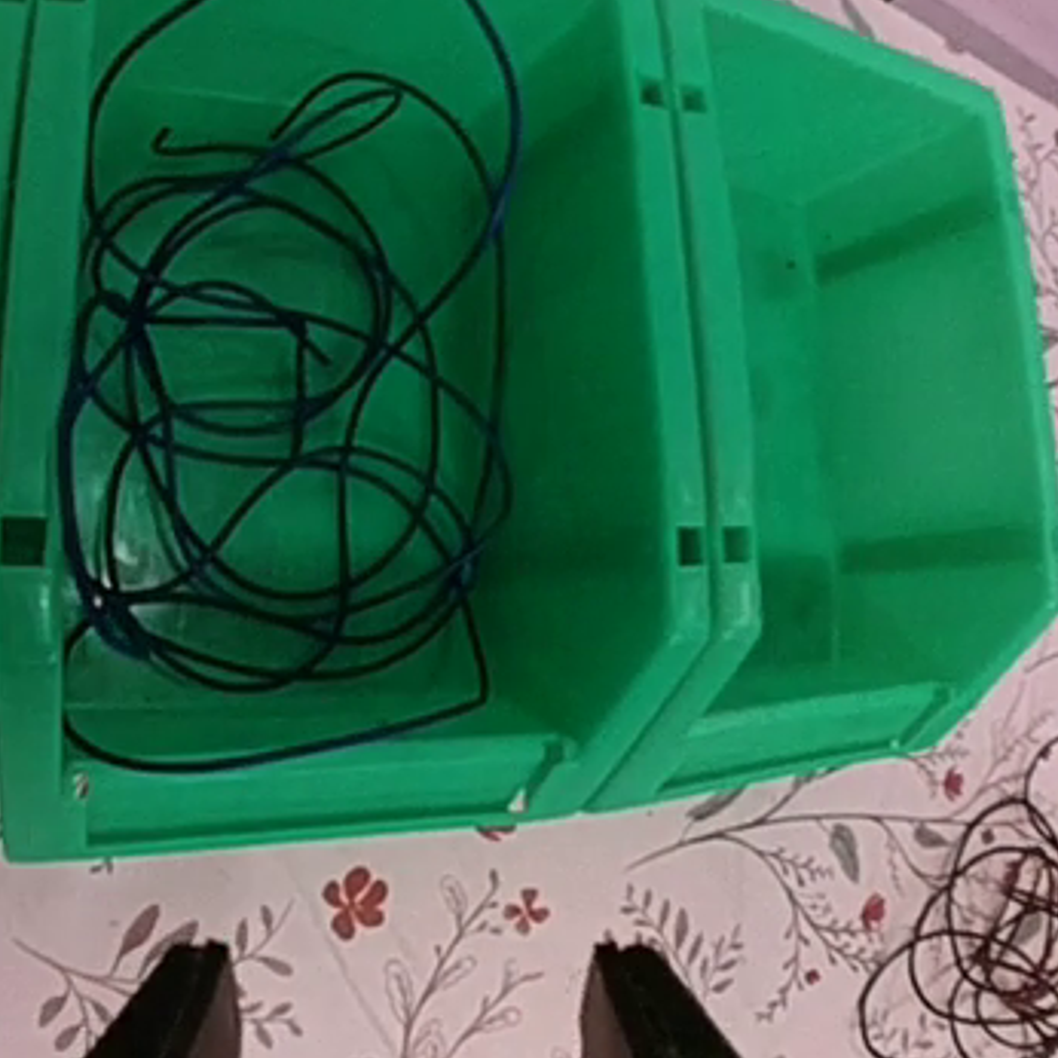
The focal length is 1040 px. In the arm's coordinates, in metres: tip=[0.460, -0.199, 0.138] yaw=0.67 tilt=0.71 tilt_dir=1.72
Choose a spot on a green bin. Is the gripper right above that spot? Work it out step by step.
Green bin: at (851, 172)
Spot straight below the gripper: (205, 821)
Offset right in the image ≈ 0.184 m
Offset up in the image ≈ 0.165 m
Image right, in the arm's axes = (cos(yaw), sin(yaw)) = (cos(0.67), sin(0.67)) = (0.784, 0.621)
Image up, in the arm's axes = (-sin(yaw), cos(yaw)) = (-0.621, 0.784)
Move = offset right × image right + offset up × image up = 0.184 × (0.784, 0.621) + 0.165 × (-0.621, 0.784) = (0.042, 0.244) m
New position = tip + move = (0.460, -0.199) + (0.042, 0.244) = (0.502, 0.045) m
Distance to move = √(0.042² + 0.244²) = 0.248 m
Lined up (within 0.02 m)? 0.248 ≥ 0.02, so no
